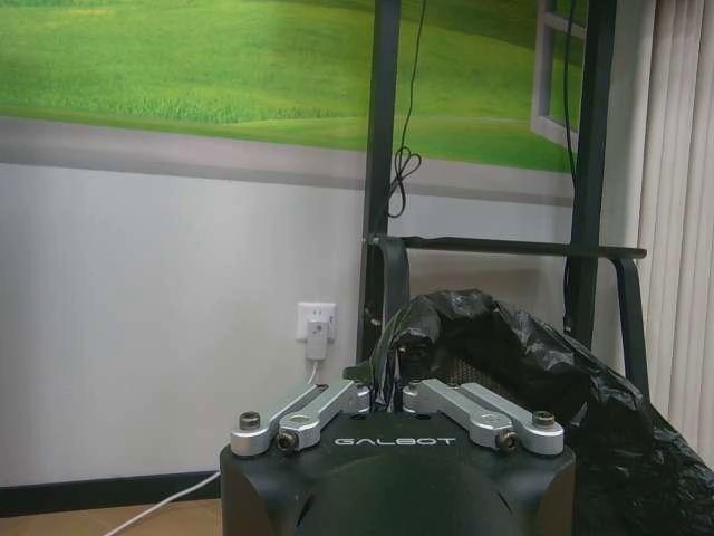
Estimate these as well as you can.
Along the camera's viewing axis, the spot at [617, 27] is 107 centimetres out.
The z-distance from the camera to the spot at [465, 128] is 104 centimetres.
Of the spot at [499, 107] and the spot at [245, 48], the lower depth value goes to the spot at [245, 48].
